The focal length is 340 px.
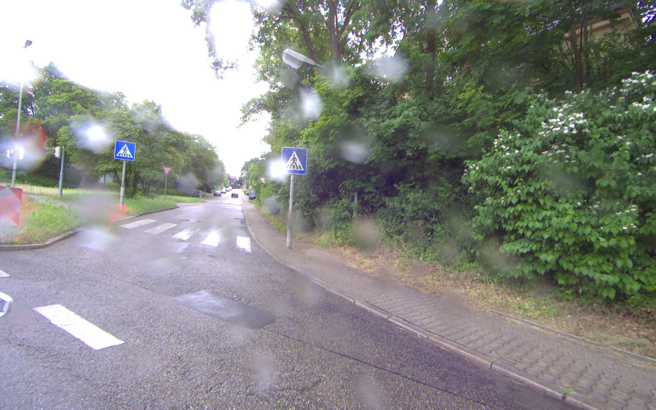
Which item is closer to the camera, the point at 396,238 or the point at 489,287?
the point at 489,287

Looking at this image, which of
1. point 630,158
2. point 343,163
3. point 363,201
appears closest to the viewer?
point 630,158

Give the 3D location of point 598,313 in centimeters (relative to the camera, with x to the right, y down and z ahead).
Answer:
(427, 152, 534)

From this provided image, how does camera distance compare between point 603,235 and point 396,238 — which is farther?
point 396,238

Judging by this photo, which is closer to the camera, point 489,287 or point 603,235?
point 603,235

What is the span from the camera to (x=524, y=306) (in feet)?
18.9

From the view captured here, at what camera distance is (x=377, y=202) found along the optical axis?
10.9 meters

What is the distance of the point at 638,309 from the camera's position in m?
5.03

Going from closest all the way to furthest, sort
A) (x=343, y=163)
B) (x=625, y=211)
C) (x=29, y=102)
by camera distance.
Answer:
(x=625, y=211) → (x=343, y=163) → (x=29, y=102)

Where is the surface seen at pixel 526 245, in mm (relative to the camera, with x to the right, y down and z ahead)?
(3455, 523, 5908)

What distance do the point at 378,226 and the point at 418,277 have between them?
11.1 ft

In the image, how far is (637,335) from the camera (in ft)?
15.4

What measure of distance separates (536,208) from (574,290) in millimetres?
1475

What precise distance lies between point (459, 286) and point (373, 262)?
239 cm

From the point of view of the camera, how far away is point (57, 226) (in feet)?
27.7

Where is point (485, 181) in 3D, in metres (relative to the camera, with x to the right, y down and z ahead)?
(3.27, -0.65, 7.07)

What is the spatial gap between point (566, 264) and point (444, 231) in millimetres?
2953

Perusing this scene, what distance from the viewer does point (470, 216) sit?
8231 millimetres

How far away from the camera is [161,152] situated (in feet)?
64.5

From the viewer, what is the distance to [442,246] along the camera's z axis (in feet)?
26.9

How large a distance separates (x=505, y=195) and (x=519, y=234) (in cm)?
76

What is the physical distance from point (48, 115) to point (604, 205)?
49049 millimetres

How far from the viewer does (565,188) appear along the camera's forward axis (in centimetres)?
547
